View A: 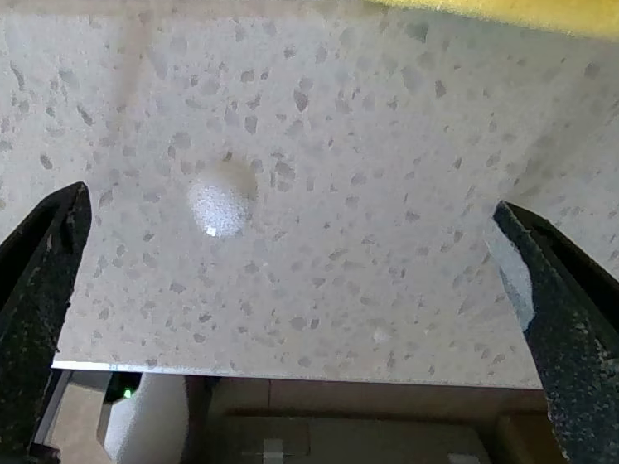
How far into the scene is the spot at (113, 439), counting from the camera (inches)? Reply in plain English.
About 43 inches from the camera.

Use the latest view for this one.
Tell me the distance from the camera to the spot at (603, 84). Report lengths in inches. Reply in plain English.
The spot at (603, 84) sits about 5 inches away.

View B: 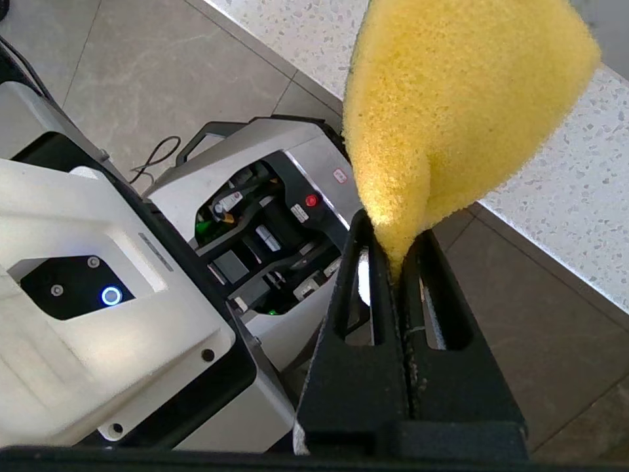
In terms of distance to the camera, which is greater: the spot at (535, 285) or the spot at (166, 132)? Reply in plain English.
It's the spot at (166, 132).

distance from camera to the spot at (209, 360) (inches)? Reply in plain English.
It's about 15 inches away.

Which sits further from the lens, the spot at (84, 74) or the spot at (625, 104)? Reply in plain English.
The spot at (84, 74) is more distant.

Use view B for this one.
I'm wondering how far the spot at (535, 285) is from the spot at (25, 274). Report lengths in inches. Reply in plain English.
Somewhere around 49 inches.

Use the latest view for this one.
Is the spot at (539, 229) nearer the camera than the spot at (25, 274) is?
Yep

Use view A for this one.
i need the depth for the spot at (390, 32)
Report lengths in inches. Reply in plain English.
Close to 5 inches.

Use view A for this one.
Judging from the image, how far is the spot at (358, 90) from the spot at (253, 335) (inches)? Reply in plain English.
About 3 inches apart.

